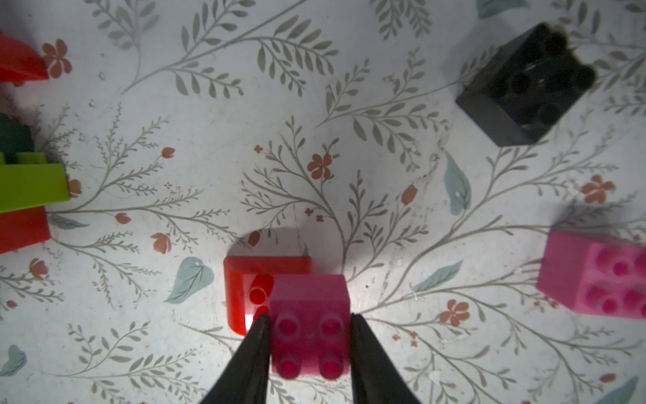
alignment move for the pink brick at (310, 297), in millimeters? left 2 millimeters / up 17 millimeters
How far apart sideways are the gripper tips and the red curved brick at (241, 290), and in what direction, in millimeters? left 38 millimeters
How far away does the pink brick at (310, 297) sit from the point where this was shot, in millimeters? 87 millimeters
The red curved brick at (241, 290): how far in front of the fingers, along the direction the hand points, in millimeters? 21 millimeters
